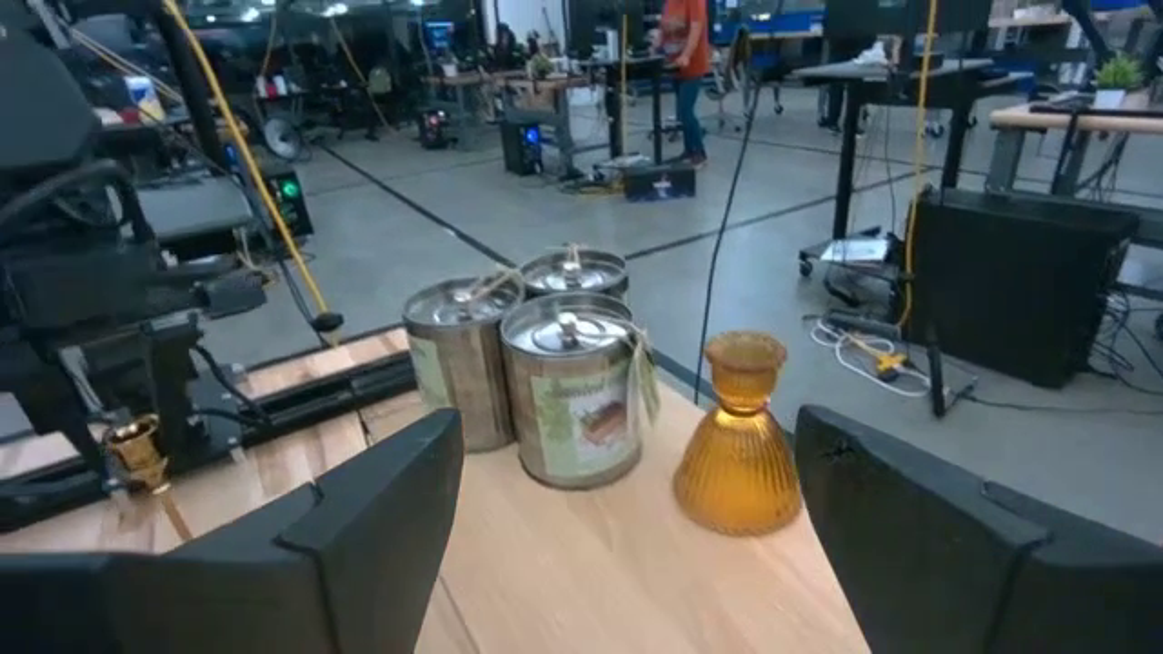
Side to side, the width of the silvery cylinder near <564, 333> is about 6.5 centimeters.
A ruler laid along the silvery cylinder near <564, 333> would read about 11.3 centimeters.
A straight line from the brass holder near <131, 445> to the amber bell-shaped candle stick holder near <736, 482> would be 34.3 centimeters long.
